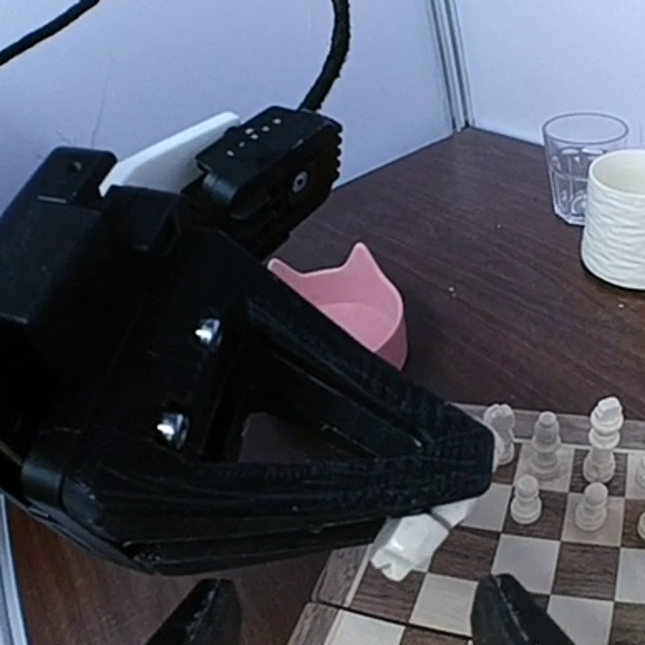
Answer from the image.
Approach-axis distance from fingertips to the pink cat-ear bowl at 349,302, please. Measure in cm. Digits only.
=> 37.0
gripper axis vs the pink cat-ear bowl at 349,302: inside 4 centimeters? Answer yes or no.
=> no
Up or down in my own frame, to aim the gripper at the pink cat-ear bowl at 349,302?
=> down
